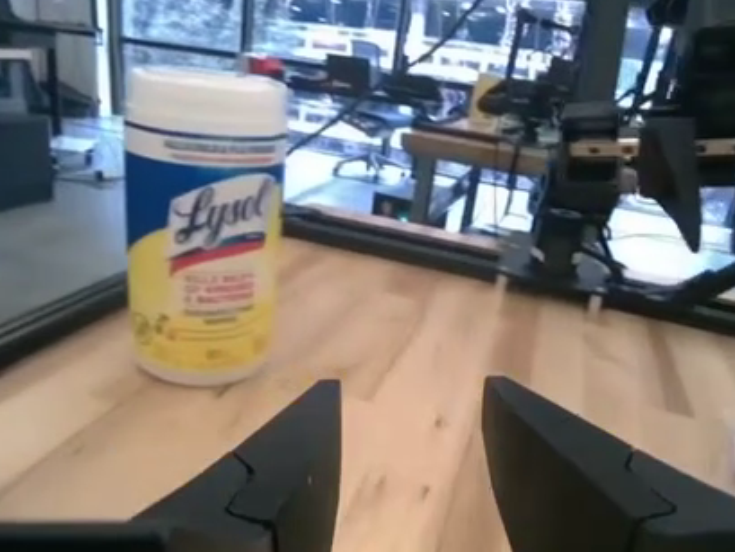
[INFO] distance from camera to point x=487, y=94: 6.4 feet
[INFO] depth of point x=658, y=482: 0.2 feet
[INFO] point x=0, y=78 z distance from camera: 11.5 feet
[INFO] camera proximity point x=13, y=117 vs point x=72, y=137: Point x=13, y=117
